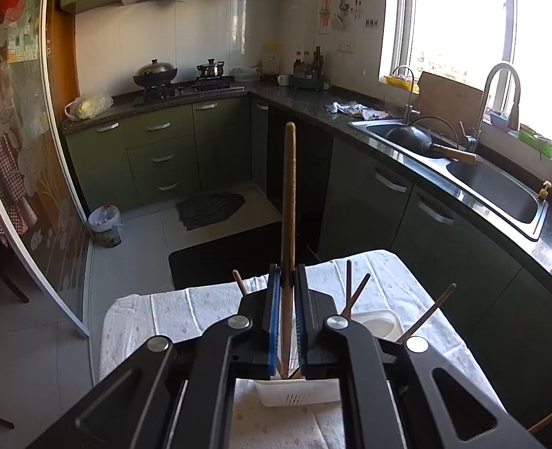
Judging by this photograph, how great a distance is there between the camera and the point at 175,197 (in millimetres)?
1769

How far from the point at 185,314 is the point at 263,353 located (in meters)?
0.370

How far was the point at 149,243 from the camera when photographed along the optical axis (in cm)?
152.1

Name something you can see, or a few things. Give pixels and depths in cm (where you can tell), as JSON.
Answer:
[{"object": "brown chopstick", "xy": [289, 204]}, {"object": "flowery cloth", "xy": [188, 316], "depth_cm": 38.8}, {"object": "white holder", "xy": [300, 394], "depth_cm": 21.8}]

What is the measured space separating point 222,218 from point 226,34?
1501mm

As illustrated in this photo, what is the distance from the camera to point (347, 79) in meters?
1.444

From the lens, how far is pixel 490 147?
78.2cm

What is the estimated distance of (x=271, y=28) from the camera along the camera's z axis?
1.766 meters

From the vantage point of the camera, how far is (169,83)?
4.837 ft

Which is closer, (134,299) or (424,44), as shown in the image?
(134,299)

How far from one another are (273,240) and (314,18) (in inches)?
64.96

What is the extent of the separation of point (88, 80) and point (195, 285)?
5.693ft

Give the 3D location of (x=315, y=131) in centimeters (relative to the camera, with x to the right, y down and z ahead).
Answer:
(16.8, -39.7, 104.3)

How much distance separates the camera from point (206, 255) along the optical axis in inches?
57.48

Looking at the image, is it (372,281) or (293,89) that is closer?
(372,281)

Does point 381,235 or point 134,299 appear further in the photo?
point 381,235

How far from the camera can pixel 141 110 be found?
4.207ft

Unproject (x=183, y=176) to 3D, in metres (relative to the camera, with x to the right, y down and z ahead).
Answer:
(-0.651, -0.329, 1.703)
